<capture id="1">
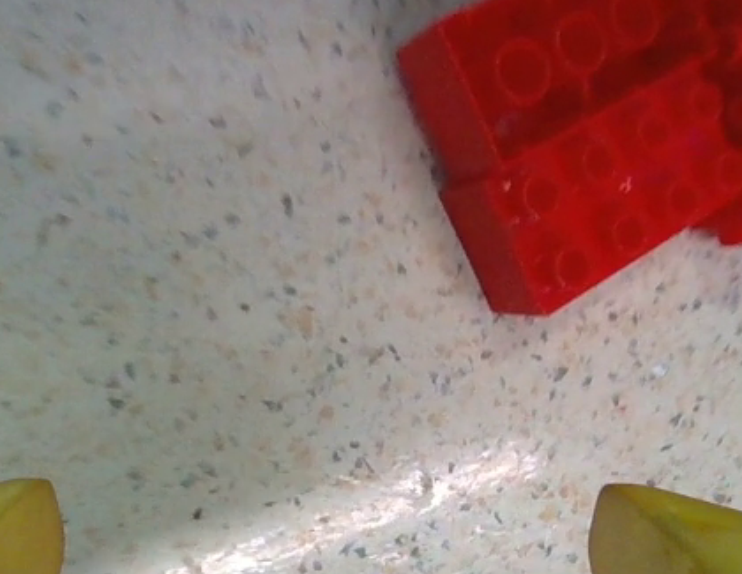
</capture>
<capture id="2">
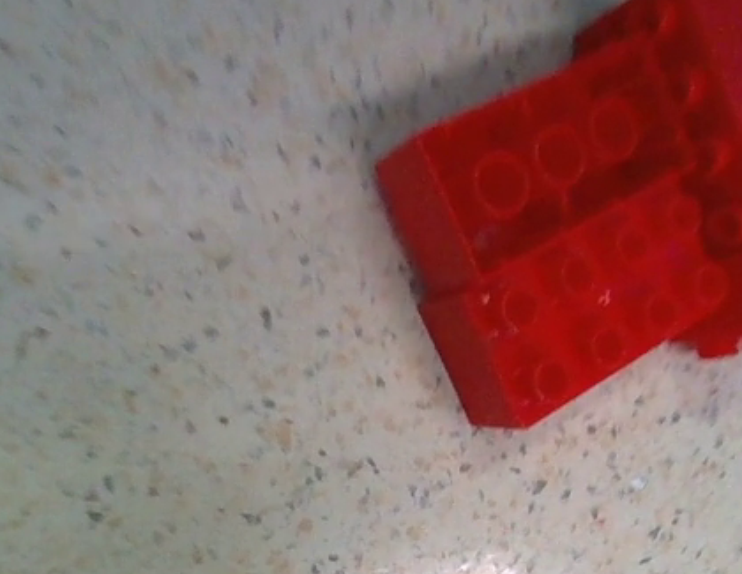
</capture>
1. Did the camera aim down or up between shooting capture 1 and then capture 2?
up
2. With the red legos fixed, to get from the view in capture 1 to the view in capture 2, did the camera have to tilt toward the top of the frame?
yes
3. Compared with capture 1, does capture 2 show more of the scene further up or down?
up
